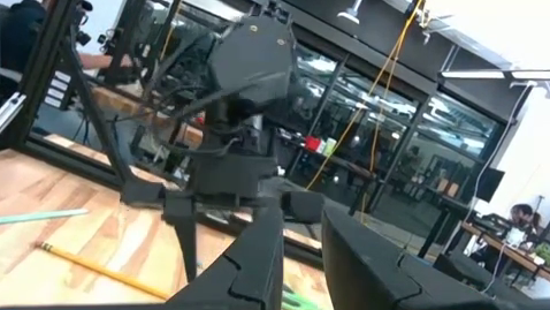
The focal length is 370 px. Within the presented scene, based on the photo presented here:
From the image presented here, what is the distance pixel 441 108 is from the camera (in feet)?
15.200

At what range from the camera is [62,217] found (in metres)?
0.564

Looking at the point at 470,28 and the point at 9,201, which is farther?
the point at 470,28

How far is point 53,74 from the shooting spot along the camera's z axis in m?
0.687

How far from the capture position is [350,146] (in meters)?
4.548

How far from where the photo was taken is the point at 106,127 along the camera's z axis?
734mm

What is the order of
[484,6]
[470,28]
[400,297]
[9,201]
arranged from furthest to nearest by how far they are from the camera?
[470,28] → [484,6] → [9,201] → [400,297]

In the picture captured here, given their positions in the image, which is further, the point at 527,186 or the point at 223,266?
the point at 527,186

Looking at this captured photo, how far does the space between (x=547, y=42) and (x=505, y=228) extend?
1.905 metres

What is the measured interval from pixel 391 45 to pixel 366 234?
15.809 feet

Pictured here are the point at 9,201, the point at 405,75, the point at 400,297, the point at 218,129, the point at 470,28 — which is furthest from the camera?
the point at 405,75

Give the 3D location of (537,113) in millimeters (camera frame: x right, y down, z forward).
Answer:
(3223, -508, 4556)

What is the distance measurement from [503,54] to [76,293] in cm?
493.1

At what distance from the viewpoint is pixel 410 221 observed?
4.675m

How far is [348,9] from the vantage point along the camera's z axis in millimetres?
4382

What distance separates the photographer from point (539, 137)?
4450 mm

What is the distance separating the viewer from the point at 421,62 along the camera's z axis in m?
4.564

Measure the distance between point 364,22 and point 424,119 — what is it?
1384 mm

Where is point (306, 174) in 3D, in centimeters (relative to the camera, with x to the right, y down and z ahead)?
(36.6, 22.6, 435.7)

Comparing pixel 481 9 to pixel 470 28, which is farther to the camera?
pixel 470 28

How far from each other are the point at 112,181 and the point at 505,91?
512.7cm

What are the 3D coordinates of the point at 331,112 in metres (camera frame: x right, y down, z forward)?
(0.680, -0.509, 4.490)

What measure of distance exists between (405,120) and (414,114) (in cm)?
13.7
